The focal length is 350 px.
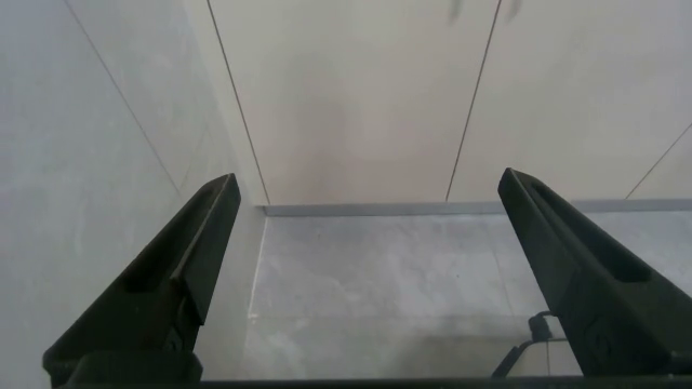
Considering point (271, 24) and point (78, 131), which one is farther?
point (271, 24)

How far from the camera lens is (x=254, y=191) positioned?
724 millimetres

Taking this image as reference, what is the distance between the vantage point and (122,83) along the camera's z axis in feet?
1.109

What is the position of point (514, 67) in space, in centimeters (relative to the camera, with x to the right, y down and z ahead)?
(26.7, -20.4, 54.3)

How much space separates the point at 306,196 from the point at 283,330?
0.275m

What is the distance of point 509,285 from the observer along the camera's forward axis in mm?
764

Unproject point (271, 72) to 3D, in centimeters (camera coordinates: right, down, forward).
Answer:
(-10.8, -19.2, 53.8)

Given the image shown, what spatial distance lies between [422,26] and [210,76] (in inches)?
12.59

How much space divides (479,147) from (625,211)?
1.804 feet

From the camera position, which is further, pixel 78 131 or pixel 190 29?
pixel 190 29

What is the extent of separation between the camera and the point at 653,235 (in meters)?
0.855

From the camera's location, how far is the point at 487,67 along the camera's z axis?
0.543m

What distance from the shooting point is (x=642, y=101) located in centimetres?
60.0

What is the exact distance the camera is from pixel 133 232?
355 millimetres

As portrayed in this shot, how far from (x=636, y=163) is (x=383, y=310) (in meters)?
0.603

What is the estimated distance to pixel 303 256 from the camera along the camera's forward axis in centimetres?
80.6

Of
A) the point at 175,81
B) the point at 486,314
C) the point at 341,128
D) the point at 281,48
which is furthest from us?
the point at 486,314
